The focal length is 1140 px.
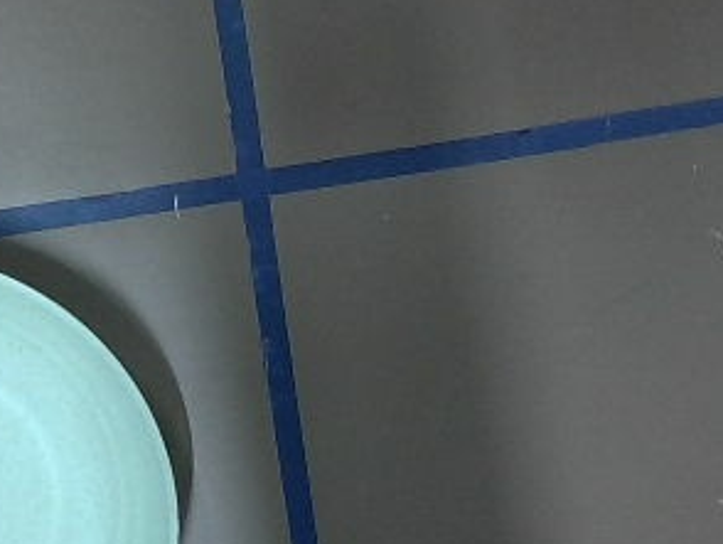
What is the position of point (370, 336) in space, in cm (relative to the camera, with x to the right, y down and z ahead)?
(0.3, 2.4, 43.3)

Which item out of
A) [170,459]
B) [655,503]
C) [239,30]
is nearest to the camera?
[239,30]

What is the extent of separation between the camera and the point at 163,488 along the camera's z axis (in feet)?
1.35

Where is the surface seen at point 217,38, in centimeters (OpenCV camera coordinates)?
(-5.1, -8.4, 40.3)

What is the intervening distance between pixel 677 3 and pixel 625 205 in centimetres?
7.5

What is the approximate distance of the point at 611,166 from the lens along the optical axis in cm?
43.3

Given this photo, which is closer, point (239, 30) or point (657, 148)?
point (239, 30)

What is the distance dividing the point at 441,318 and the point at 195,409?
0.10 m

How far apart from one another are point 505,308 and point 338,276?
0.06 metres

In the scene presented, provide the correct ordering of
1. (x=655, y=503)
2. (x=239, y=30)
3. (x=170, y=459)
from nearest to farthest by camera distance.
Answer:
(x=239, y=30) < (x=170, y=459) < (x=655, y=503)

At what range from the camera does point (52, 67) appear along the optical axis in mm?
396

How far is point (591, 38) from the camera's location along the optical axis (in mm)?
422

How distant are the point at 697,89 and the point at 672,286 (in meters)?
0.07

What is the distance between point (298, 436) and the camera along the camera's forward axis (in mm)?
437

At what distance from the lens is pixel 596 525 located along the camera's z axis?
46.0cm

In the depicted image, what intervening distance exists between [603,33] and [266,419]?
7.43 inches

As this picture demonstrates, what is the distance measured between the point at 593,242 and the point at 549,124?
0.05 m

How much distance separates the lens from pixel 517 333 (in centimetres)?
44.0

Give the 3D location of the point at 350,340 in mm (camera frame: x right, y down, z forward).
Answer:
(-4, 26, 432)

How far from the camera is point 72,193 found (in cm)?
40.6

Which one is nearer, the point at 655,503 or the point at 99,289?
the point at 99,289

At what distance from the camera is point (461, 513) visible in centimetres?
45.2

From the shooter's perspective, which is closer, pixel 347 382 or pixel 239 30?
pixel 239 30
